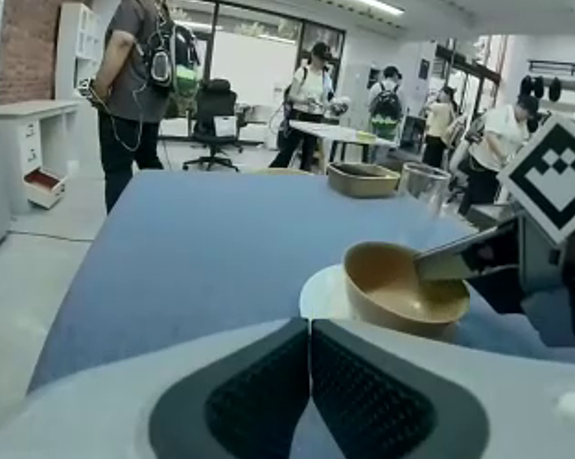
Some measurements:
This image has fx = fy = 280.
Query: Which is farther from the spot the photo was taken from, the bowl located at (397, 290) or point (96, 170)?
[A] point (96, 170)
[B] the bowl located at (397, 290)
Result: [A]
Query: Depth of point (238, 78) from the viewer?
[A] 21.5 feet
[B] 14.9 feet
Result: [B]
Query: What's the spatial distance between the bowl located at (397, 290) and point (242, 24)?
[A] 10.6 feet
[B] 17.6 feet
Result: [B]
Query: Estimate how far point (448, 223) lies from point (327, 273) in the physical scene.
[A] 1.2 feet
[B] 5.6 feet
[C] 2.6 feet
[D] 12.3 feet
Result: [A]
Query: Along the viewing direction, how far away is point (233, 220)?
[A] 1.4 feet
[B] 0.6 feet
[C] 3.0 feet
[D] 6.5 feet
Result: [A]
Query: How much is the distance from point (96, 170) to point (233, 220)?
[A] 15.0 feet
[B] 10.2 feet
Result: [B]
